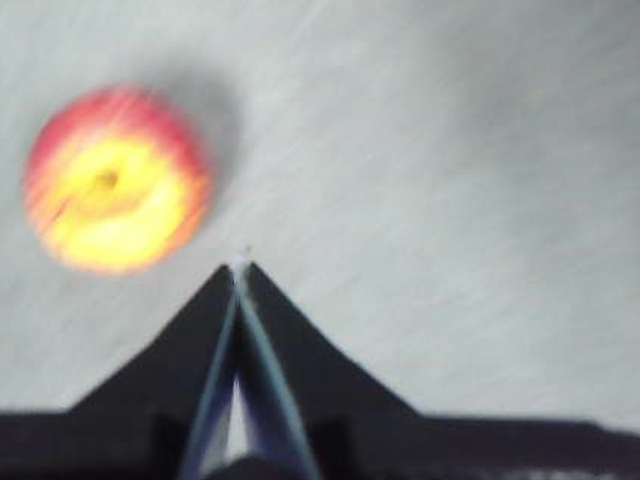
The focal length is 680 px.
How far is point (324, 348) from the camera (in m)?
0.095
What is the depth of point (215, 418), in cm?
9.7
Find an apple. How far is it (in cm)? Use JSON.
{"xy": [116, 180], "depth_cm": 26.8}
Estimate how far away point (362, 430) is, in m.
0.057
